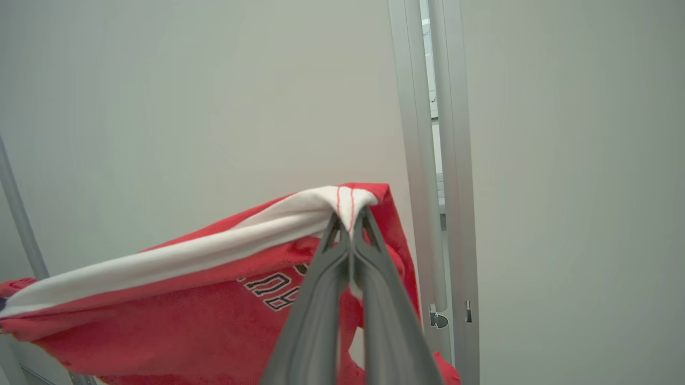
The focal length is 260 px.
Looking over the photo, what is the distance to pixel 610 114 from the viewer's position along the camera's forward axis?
287 millimetres

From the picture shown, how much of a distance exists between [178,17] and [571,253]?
619 mm

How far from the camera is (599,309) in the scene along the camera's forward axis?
0.311 meters

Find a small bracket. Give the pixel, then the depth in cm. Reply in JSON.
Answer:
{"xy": [438, 319], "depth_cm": 37.2}

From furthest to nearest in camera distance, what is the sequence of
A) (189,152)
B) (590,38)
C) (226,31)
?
(189,152), (226,31), (590,38)

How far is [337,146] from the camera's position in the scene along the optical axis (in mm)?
372

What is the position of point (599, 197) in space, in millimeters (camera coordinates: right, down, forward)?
(289, 5, 288)

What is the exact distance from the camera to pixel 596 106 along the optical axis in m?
0.286

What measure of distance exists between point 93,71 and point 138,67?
10.2cm

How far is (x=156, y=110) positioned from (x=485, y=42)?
490 mm

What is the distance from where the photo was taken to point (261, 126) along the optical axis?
39.0 cm

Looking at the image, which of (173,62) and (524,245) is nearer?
(524,245)

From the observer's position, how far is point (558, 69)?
0.292 meters

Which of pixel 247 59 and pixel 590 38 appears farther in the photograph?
pixel 247 59

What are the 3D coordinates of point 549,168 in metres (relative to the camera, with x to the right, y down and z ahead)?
(0.235, -0.028, 0.296)

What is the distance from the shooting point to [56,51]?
0.439m

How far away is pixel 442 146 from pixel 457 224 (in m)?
0.103

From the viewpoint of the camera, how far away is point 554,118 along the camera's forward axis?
0.295 m
